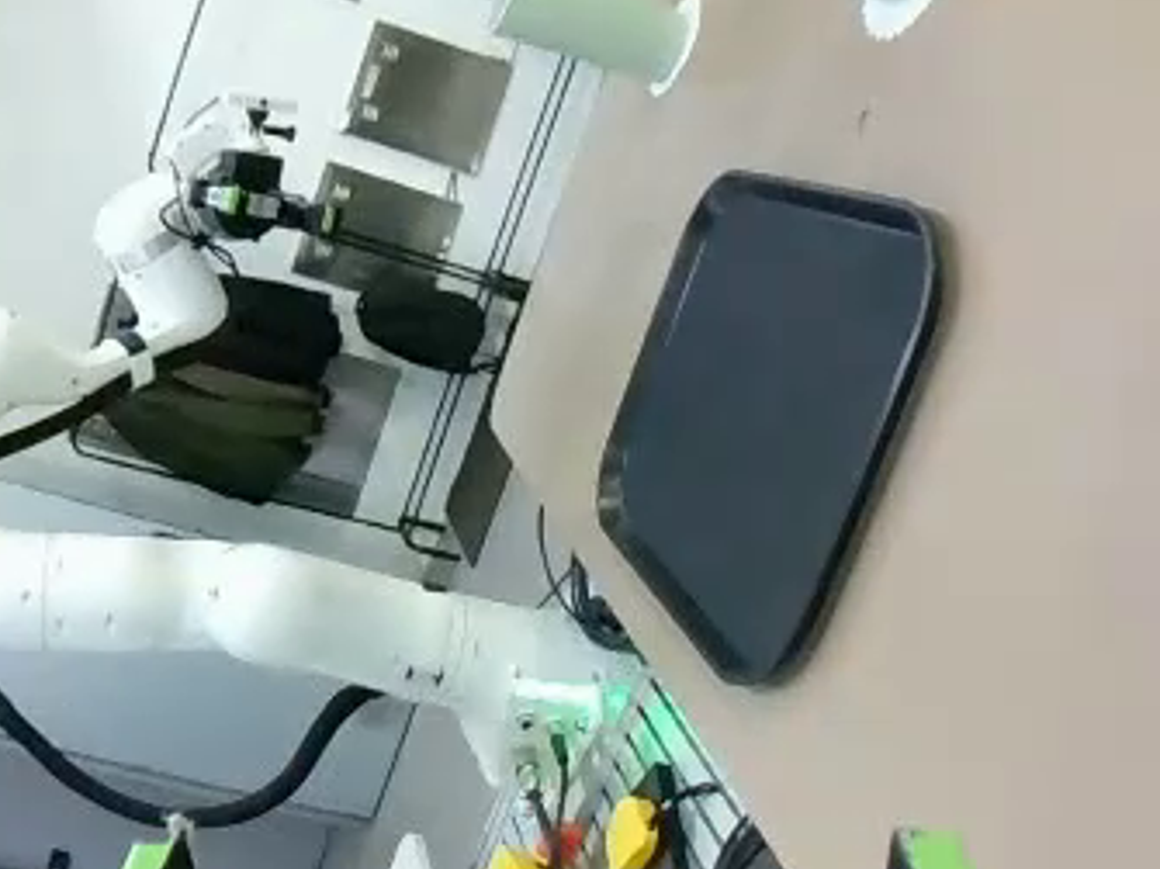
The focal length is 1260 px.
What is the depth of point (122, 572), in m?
1.054
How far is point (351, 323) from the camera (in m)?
4.478
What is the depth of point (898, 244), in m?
0.617
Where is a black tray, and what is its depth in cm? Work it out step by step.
Pixel: (787, 344)
Endpoints: (682, 626), (844, 191)
Apparent size = √((844 - 682)² + (626 - 191)²) = 464 px
Real size ≈ 26.7 cm
Depth = focal length × real size / apparent size = 1260 × 26.7 / 464 = 72.5 cm
